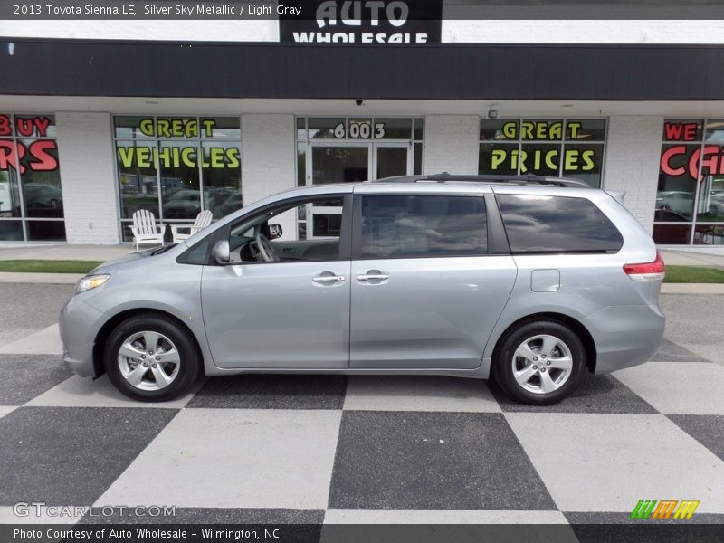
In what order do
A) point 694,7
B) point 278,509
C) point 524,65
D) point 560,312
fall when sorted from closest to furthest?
1. point 278,509
2. point 560,312
3. point 524,65
4. point 694,7

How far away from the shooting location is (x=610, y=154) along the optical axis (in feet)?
40.9

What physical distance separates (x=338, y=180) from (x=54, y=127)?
7410mm

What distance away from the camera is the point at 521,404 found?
407cm

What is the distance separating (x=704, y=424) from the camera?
375 centimetres

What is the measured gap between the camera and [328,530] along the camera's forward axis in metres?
2.55

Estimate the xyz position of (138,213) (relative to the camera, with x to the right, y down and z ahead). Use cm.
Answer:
(-557, -146, 1218)

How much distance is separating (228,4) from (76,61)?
13.2 ft

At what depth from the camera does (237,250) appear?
4.26 metres

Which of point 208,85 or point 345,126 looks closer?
point 208,85

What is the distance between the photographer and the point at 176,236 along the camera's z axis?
1139 centimetres

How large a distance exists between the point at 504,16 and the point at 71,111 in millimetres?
10997

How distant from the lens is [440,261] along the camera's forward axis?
390cm

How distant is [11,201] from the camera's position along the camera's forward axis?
42.9 feet

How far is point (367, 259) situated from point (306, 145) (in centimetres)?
917

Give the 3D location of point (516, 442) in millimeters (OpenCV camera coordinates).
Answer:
(1098, 1214, 3471)

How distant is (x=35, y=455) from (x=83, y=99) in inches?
381

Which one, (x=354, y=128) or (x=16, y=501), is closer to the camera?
(x=16, y=501)

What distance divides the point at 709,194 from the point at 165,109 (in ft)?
46.4

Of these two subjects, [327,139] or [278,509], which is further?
[327,139]

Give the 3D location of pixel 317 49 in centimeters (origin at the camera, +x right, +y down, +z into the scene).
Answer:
(-89, -442, 971)

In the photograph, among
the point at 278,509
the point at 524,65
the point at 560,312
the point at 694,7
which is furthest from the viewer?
the point at 694,7

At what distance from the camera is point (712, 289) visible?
841cm
